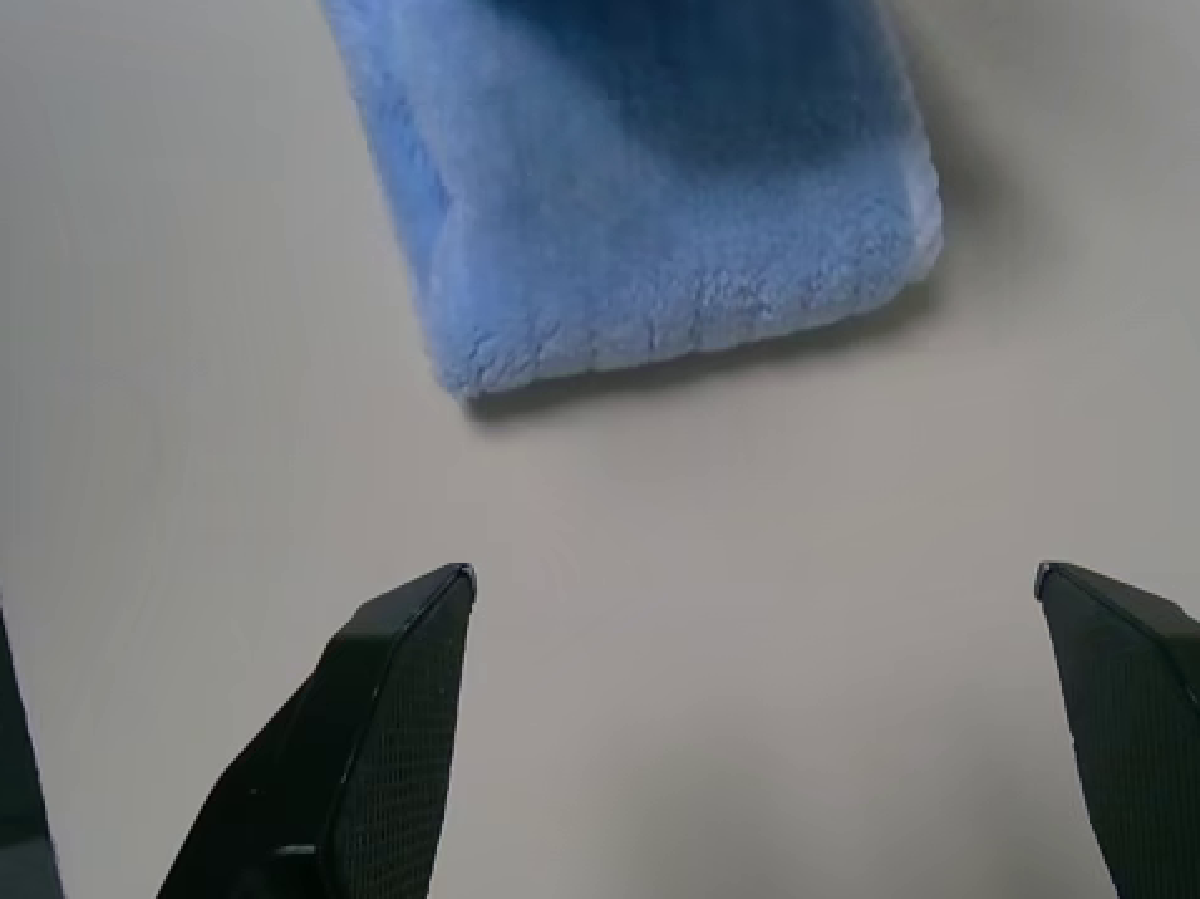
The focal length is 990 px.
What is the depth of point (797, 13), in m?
0.236
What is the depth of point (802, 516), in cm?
23.8
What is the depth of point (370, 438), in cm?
24.0
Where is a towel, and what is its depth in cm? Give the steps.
Position in the image: (656, 164)
Edge pixels: (377, 171), (902, 69)
Size in pixels = sqrt((902 - 377)^2 + (171 - 69)^2) = 535 px
True size ≈ 13.0 cm
Depth = focal length * true size / size in pixels = 990 * 13.0 / 535 = 24.1 cm
